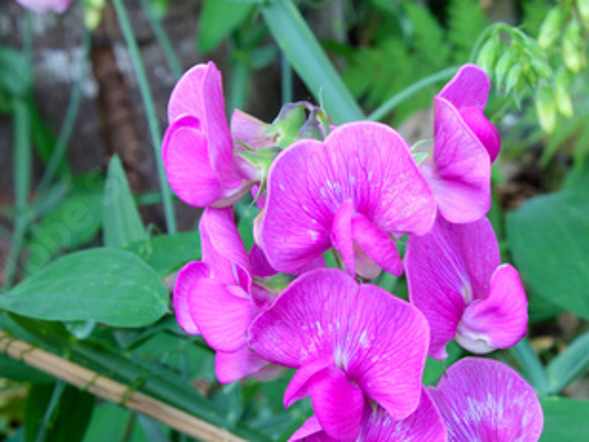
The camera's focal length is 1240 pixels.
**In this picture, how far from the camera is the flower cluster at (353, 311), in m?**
0.200m.

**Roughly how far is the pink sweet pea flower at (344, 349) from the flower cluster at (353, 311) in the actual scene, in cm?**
0.7cm.

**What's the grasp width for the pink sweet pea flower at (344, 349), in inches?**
1.1in.

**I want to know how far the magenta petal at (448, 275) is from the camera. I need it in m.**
0.214m.

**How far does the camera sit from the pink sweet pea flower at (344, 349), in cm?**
20.4cm.

